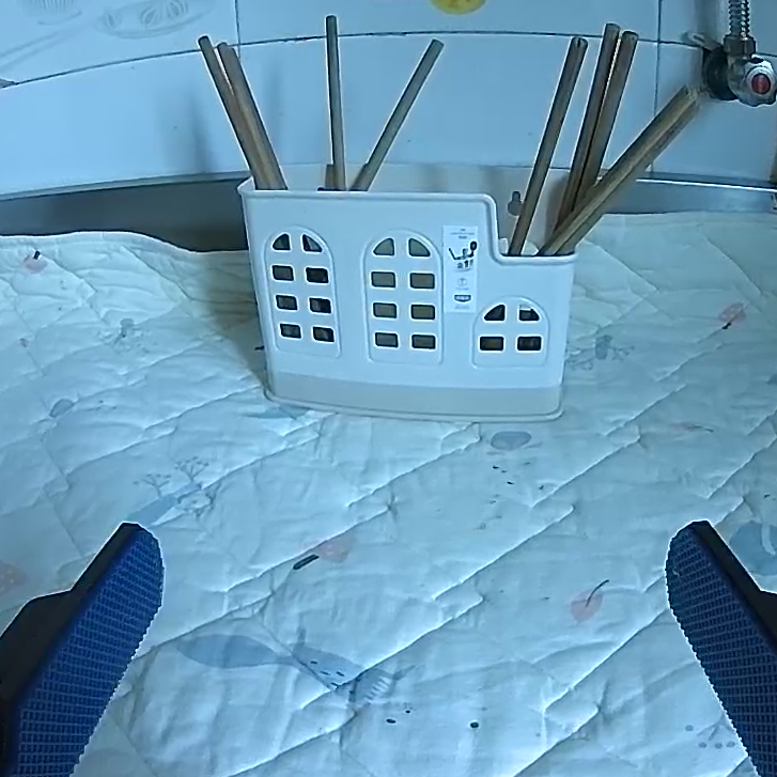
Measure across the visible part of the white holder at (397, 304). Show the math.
Actual span: about 18.6 cm
Opposite edges: (254, 283), (570, 300)
Span in the image = sqrt((570 - 254)^2 + (300 - 283)^2) = 316 px
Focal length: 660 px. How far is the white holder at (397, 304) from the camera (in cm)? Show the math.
Depth = focal length * actual span / span in the image = 660 * 18.6 / 316 = 38.8 cm
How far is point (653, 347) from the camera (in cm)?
46.7
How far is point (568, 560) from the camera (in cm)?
29.5
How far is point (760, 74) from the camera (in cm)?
37.7
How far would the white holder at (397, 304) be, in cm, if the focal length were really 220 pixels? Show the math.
Depth = focal length * actual span / span in the image = 220 * 18.6 / 316 = 12.9 cm
